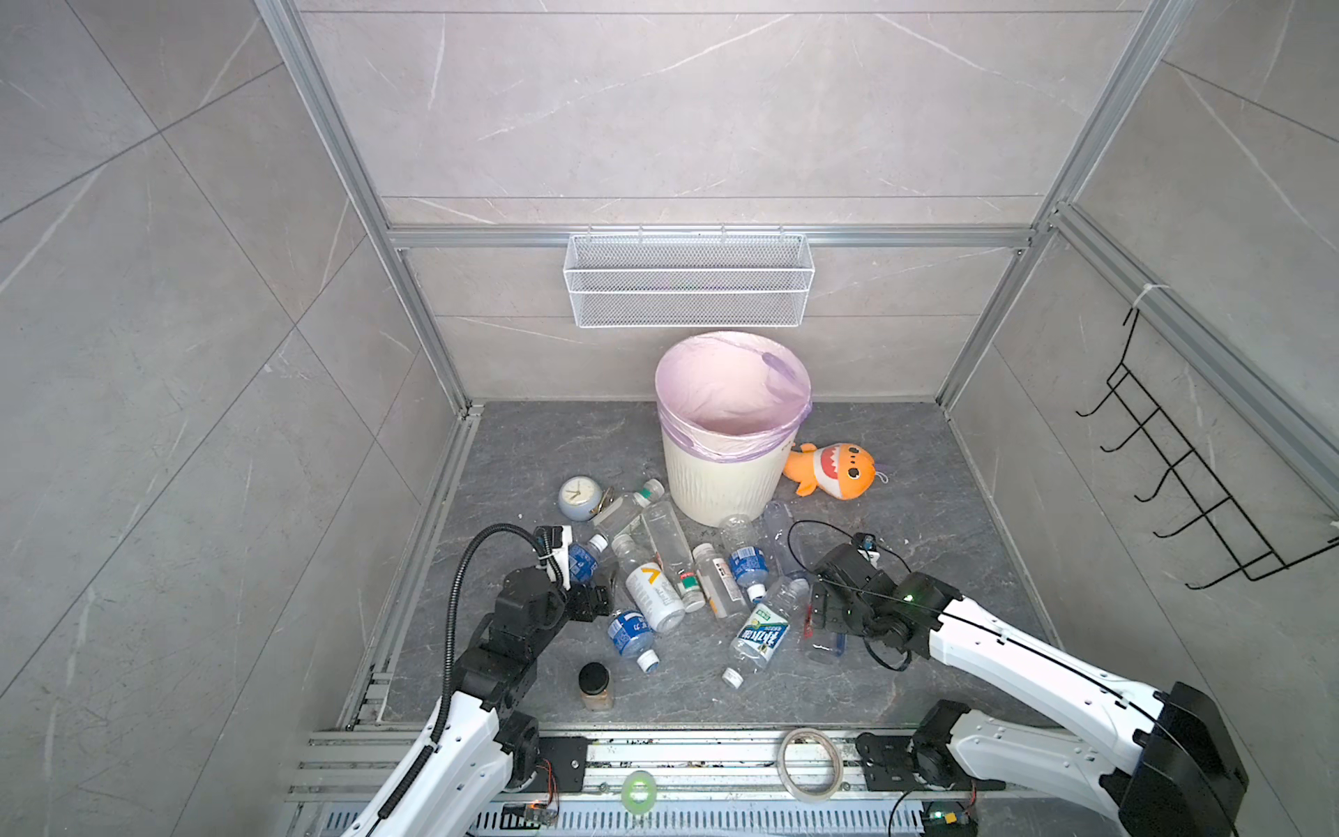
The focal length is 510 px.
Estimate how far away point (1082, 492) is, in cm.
86.9
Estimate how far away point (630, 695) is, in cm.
81.9
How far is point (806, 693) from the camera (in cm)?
82.1
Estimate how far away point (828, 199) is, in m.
0.896
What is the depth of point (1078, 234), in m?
0.836
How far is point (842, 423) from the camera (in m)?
1.187
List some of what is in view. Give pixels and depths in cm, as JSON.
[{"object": "green tape roll", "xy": [639, 789], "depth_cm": 74.1}, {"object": "pink plastic bin liner", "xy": [724, 397], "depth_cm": 102.9}, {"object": "tall clear green-cap bottle", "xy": [661, 522], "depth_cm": 101.4}, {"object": "brown jar black lid", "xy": [595, 693], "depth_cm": 73.2}, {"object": "roll of clear tape", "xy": [803, 797], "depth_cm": 72.0}, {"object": "black wire hook rack", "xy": [1329, 546], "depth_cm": 52.3}]
